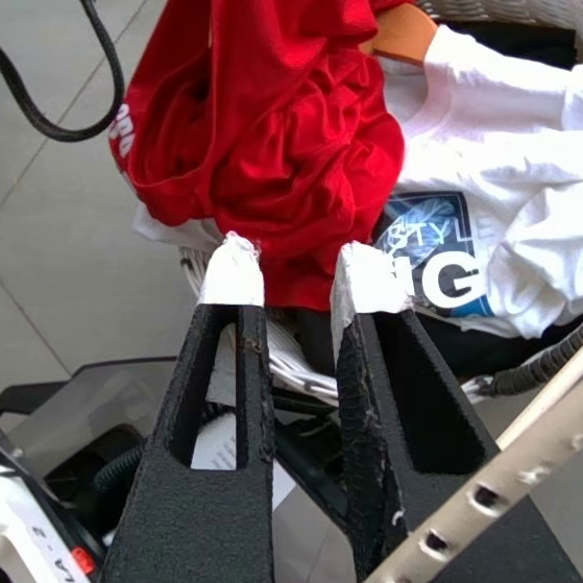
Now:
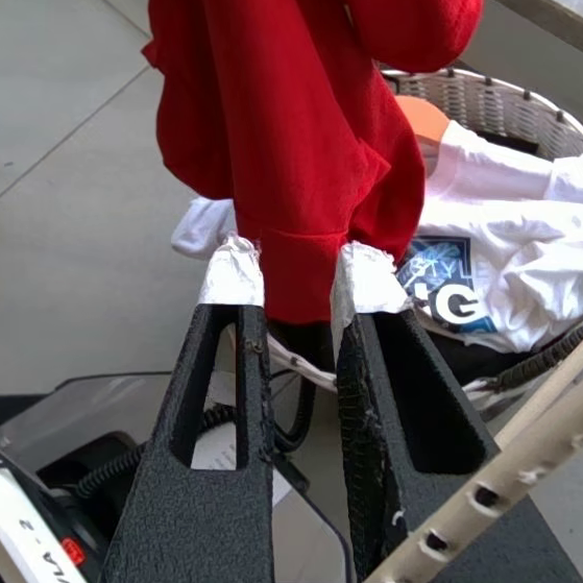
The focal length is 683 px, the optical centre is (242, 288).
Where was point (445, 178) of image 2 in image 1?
[441, 105]
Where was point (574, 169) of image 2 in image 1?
out of view
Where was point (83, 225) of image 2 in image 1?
[117, 173]
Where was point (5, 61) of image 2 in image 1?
[23, 0]
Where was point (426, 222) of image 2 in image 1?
[404, 178]
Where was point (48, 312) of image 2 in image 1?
[96, 270]
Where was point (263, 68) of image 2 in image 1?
moved
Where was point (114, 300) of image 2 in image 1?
[154, 252]
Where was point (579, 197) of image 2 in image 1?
out of view
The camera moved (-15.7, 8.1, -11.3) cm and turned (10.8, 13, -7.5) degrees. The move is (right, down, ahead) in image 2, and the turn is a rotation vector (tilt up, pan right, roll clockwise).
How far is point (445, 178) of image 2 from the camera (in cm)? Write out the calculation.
Match in image 1: (441, 105)
Lens distortion: small
Corrected for the turn = (441, 105) rotated by (-10.8, -13, 7.5) degrees = (290, 258)
Shift in x = 290 - 445 = -155 px
Pixels from centre = 290 - 242 = 48 px
Depth = (focal length * move right - pixels from centre * move ahead) / shift = (683 * (-15.7) - 48 * (-11.3)) / (-155) = (-10723.1 - (-542.4)) / (-155) = -10180.7 / (-155) = 65.7 cm
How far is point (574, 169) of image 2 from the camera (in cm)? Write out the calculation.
Match in image 1: out of view, so can't triangulate
Depth by eye: about 58.5 cm
